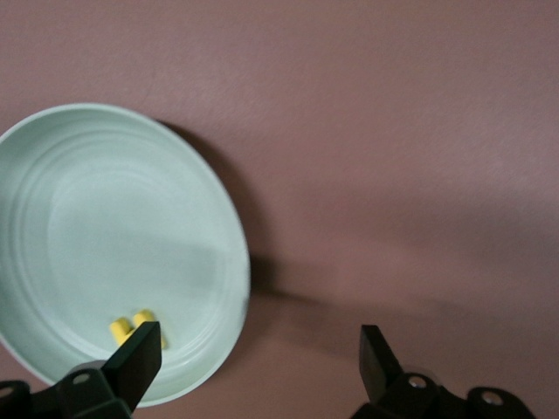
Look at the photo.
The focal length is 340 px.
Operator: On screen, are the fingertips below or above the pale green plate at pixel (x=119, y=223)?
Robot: below
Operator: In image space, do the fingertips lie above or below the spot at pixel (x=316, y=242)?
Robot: below
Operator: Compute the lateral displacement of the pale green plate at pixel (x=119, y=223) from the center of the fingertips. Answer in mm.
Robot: 101 millimetres to the left
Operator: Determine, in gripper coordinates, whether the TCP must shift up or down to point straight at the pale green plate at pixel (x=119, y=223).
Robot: up
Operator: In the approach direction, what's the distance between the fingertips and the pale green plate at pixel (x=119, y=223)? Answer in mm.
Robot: approximately 71 millimetres
